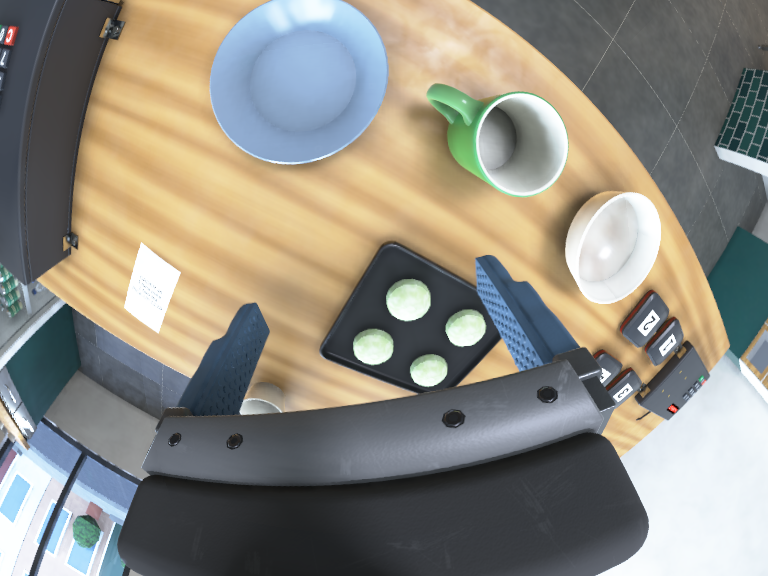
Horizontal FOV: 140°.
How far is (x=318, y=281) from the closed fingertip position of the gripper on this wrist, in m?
0.210

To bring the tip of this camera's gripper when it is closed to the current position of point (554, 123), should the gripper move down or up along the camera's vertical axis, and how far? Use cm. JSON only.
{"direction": "up", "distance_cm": 13.0}

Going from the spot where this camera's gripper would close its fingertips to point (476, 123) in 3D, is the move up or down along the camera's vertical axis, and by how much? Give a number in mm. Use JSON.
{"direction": "up", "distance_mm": 117}

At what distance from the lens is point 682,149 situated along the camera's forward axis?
3.381 feet

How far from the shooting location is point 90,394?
165.2 centimetres

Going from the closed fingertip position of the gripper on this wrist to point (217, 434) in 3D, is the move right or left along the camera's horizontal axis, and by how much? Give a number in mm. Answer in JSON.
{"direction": "left", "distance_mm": 32}

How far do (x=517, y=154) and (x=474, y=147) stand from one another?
0.105 metres

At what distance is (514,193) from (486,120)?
10.4 cm

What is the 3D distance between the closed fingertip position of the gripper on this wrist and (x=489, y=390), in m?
0.098

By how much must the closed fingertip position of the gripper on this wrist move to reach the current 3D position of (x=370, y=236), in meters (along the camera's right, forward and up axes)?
(-0.005, 0.174, 0.059)

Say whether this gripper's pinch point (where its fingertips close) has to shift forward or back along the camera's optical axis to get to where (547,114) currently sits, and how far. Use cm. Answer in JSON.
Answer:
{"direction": "forward", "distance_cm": 3.8}

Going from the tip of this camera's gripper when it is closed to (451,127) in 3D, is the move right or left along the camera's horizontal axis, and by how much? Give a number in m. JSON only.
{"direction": "right", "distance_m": 0.071}

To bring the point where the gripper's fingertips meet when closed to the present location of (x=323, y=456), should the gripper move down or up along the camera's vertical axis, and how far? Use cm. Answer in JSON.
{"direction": "down", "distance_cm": 3.0}

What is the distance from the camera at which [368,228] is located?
12.76 inches

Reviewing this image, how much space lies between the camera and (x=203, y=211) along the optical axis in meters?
0.304

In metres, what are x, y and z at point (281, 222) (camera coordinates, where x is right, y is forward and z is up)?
(-0.108, 0.316, 0.069)

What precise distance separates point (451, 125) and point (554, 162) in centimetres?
10.0

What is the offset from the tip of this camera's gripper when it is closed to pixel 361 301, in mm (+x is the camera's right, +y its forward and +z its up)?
(-17, 211, -11)

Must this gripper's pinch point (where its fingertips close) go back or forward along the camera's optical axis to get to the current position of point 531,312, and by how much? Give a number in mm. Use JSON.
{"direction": "back", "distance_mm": 54}

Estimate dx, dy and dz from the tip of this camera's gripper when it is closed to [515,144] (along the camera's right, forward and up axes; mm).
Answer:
(141, 120, 148)
